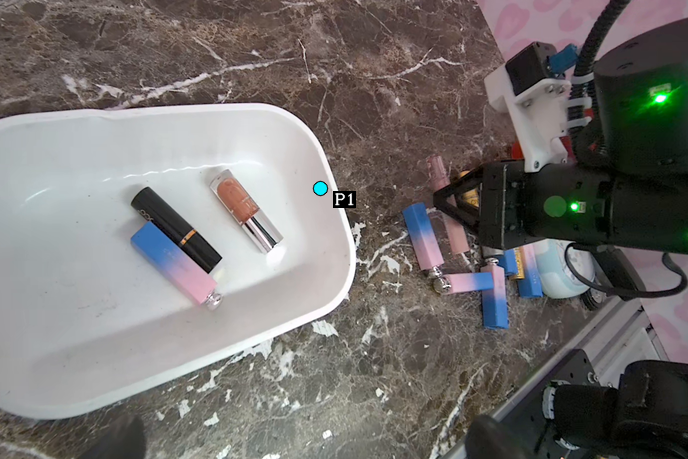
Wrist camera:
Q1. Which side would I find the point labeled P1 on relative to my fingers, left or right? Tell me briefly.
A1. right

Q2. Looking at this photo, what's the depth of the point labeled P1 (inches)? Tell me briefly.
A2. Approximately 11.5 inches.

